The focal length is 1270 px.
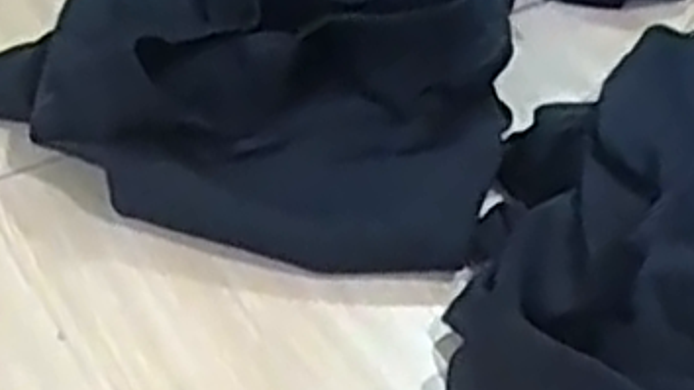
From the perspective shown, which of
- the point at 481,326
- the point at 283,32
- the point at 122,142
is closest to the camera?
the point at 481,326

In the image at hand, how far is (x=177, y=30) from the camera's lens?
728 mm

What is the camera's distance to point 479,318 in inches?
24.03

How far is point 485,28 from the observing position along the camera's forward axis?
68.8 cm

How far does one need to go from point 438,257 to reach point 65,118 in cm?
21.4

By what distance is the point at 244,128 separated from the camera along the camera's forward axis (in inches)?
27.27

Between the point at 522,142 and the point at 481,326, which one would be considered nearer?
the point at 481,326

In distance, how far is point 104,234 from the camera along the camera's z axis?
67.3cm

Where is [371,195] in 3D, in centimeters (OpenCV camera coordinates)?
(1.3, 0.0, 68.4)

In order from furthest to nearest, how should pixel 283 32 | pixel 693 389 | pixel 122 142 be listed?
pixel 283 32, pixel 122 142, pixel 693 389

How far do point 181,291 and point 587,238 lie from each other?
208mm

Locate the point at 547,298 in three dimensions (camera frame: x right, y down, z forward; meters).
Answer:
(0.095, 0.049, 0.600)

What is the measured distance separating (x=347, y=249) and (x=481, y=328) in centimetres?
10.0

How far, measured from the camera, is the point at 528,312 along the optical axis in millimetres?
599

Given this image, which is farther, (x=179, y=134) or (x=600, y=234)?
(x=179, y=134)

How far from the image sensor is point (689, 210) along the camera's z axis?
593 mm

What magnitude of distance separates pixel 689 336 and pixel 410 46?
0.264 m

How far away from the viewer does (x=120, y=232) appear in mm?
677

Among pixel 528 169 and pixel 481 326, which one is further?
pixel 528 169

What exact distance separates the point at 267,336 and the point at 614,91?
9.35 inches

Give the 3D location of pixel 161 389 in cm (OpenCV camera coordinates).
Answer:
(-8.8, 9.2, 60.7)

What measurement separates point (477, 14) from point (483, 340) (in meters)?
0.187

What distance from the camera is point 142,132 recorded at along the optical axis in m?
0.677
